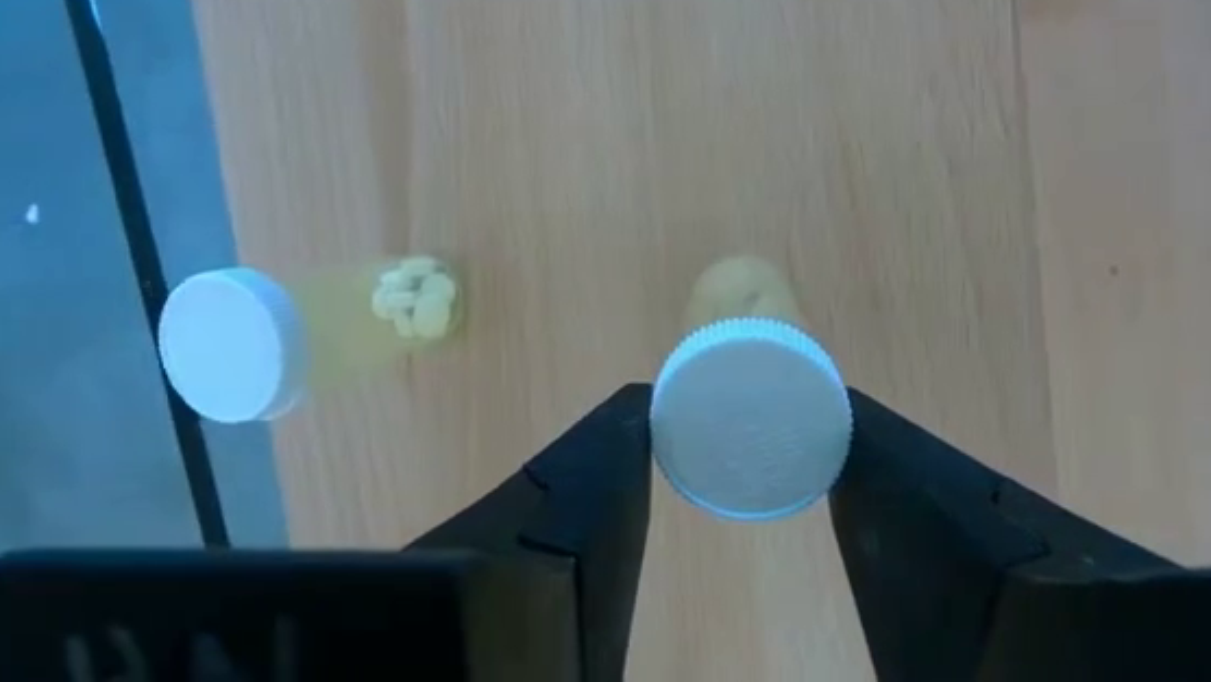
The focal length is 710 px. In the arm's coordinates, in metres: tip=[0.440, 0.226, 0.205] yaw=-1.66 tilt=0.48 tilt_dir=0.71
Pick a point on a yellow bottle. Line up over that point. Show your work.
Yellow bottle: pixel (748, 417)
Where the gripper would land: (743, 420)
Gap right in the image ≈ 0.006 m
Gap up in the image ≈ 0.005 m
Image right, in the arm's axes = (cos(yaw), sin(yaw)) = (cos(-1.66), sin(-1.66)) = (-0.089, -0.996)
Image up, in the arm's axes = (-sin(yaw), cos(yaw)) = (0.996, -0.089)
Move = gap right * image right + gap up * image up = 0.006 * (-0.089, -0.996) + 0.005 * (0.996, -0.089) = (0.004, -0.006) m
New position = tip + move = (0.440, 0.226) + (0.004, -0.006) = (0.444, 0.220) m
Length of the move = sqrt(0.004^2 + (-0.006)^2) = 0.007 m
Lined up before moving (within 0.02 m)? 0.007 < 0.02, so yes
